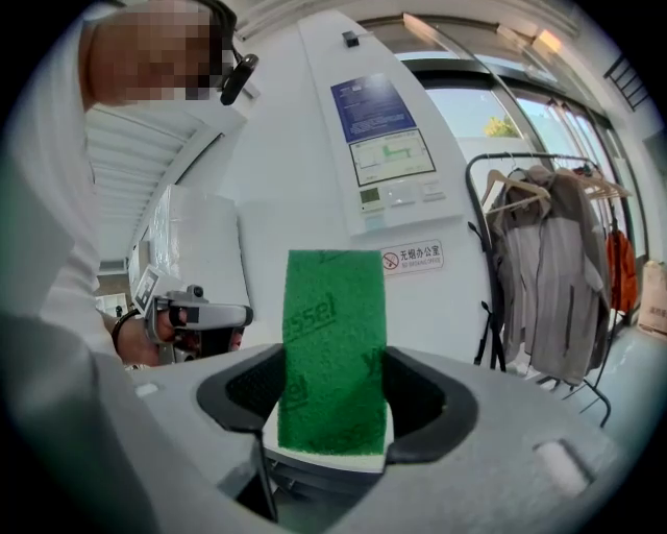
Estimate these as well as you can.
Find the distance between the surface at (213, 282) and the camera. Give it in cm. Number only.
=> 61.5
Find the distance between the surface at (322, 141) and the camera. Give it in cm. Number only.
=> 66.1
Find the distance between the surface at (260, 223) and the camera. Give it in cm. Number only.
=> 78.7
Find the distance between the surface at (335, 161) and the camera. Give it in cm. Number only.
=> 61.4
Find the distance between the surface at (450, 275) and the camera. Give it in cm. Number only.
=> 51.8
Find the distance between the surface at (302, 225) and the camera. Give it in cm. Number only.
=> 70.8
